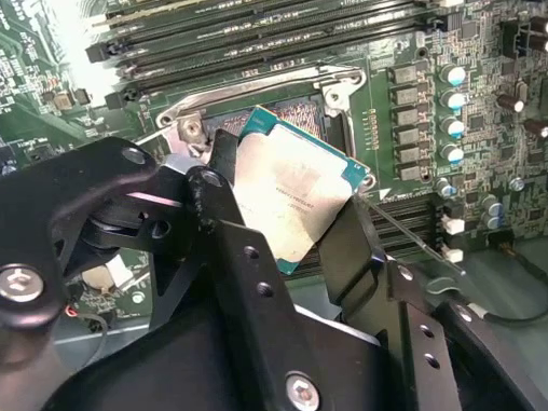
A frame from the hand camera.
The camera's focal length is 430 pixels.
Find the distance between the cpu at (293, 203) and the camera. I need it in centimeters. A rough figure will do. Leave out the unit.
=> 15
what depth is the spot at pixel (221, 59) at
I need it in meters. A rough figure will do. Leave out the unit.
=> 0.20
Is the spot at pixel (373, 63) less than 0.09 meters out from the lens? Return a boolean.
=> False
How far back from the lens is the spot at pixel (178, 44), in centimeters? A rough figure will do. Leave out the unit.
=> 19
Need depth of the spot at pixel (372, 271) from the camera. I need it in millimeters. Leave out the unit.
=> 124
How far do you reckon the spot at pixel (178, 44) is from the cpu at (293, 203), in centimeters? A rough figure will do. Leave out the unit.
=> 10
